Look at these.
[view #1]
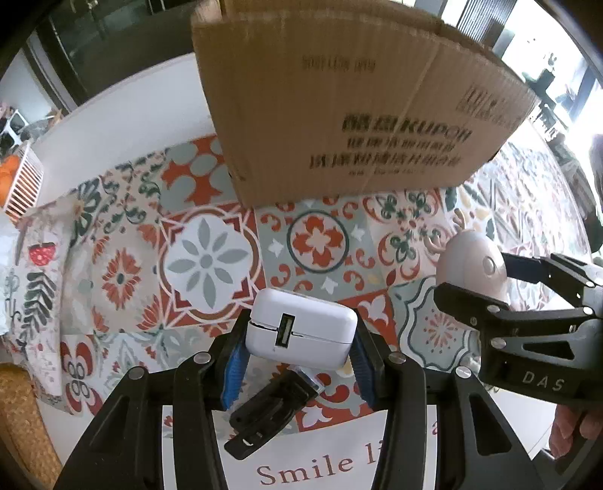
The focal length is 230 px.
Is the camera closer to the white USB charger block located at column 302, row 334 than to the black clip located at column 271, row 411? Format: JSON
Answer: {"value": true}
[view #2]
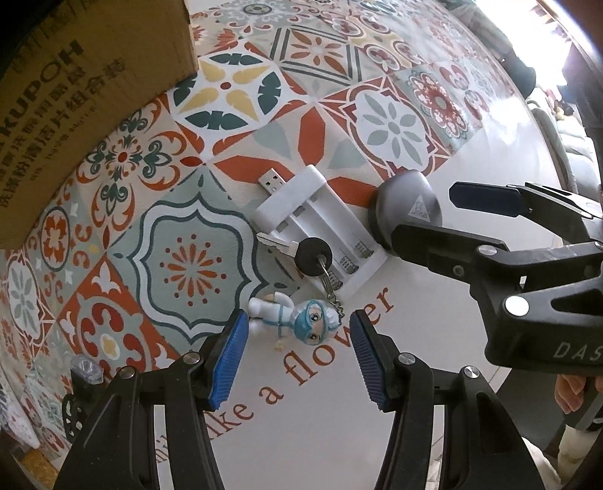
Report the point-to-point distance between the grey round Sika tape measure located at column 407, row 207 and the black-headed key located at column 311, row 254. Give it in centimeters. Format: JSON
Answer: {"value_cm": 6.5}
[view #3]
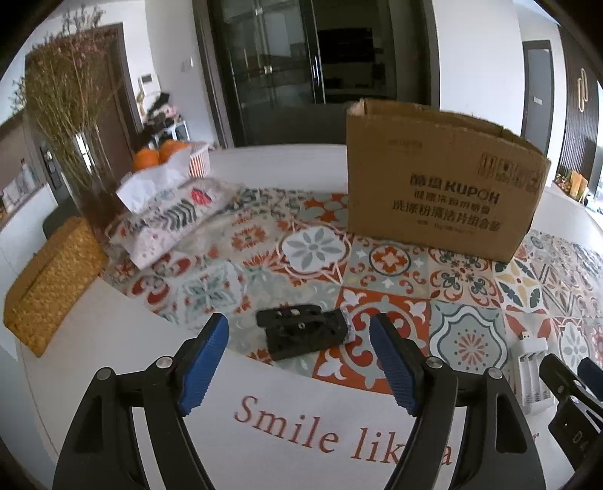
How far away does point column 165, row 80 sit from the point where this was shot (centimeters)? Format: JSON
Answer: {"value_cm": 129.4}
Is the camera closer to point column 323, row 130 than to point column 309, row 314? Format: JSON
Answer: {"value": false}
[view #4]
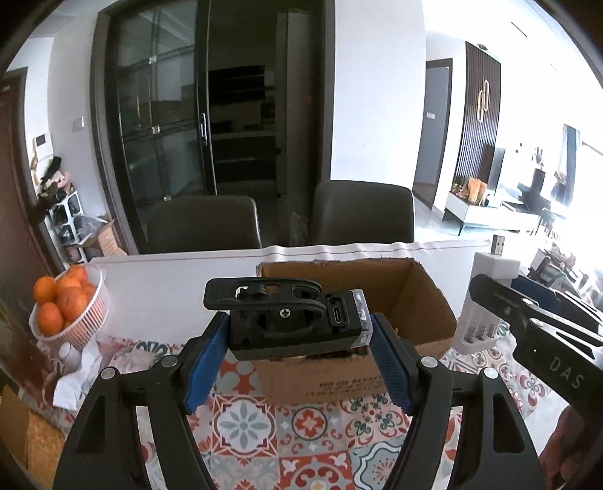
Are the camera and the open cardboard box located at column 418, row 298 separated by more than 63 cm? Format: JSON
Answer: {"value": false}
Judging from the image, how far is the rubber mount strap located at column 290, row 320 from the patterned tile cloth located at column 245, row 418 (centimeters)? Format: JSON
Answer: {"value_cm": 26.7}
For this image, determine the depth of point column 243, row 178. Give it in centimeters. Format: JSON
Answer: {"value_cm": 314.5}
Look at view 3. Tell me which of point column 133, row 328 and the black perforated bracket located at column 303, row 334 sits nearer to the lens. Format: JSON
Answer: {"value": "black perforated bracket located at column 303, row 334"}
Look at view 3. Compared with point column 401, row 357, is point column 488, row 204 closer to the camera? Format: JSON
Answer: {"value": false}
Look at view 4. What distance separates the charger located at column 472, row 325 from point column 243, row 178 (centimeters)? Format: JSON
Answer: {"value_cm": 336.7}
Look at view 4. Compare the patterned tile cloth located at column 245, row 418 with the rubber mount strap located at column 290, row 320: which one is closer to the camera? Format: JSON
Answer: {"value": "rubber mount strap"}
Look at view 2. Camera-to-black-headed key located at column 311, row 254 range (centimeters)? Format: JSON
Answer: {"value_cm": 13.1}
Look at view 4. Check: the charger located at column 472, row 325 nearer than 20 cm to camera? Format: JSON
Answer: {"value": true}
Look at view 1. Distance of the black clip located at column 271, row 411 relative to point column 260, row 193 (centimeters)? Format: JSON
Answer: {"value_cm": 14.7}
